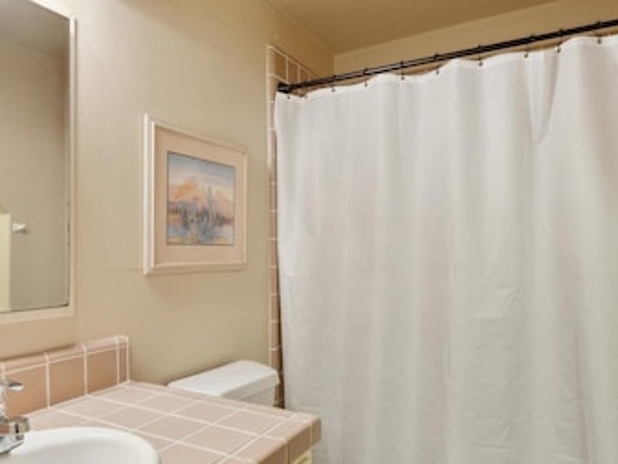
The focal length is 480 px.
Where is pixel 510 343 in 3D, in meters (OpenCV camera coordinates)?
(0.65, 0.38, 1.79)

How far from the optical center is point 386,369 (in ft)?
6.29

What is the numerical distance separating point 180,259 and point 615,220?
133 centimetres

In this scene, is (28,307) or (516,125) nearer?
(28,307)

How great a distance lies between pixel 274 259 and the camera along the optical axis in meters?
2.13

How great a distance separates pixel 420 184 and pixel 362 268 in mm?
378

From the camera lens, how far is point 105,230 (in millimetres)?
1248

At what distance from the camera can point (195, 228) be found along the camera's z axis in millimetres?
1596

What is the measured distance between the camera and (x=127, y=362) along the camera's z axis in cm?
126

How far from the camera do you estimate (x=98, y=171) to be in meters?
1.23

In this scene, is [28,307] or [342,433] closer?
[28,307]

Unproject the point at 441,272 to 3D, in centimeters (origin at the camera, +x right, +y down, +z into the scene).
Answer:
(45, 15, 187)

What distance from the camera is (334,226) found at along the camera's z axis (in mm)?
2028

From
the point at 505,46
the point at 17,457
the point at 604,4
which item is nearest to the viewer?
the point at 17,457

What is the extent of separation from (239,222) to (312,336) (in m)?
0.58

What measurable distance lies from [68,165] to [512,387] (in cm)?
159

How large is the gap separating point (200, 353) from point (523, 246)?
3.75 feet

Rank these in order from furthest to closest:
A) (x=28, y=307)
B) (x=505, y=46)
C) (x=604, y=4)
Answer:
(x=604, y=4) → (x=505, y=46) → (x=28, y=307)

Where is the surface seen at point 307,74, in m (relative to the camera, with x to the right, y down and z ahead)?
(-0.04, -0.78, 2.49)

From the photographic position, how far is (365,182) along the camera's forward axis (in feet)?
6.53

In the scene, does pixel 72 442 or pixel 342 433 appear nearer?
pixel 72 442

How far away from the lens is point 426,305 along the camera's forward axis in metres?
1.88

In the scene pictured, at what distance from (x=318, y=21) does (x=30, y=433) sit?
7.18 ft
